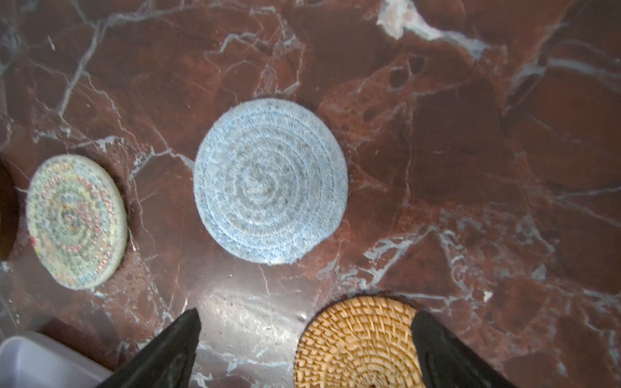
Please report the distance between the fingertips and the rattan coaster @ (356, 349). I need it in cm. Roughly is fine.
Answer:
7 cm away.
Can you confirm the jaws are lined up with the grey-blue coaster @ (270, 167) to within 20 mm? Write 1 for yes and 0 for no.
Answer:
0
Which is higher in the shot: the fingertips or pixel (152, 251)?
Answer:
Pixel (152, 251) is higher in the shot.
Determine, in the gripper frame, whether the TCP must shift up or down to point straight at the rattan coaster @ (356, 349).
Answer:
Shift down.
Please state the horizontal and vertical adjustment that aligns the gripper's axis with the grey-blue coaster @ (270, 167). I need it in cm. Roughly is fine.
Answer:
Shift 2 cm left and 4 cm up.
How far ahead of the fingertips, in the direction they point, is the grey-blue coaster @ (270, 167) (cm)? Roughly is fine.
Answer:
The grey-blue coaster @ (270, 167) is 8 cm ahead.
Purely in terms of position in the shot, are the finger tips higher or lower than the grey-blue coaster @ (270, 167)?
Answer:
The finger tips are lower in the shot.
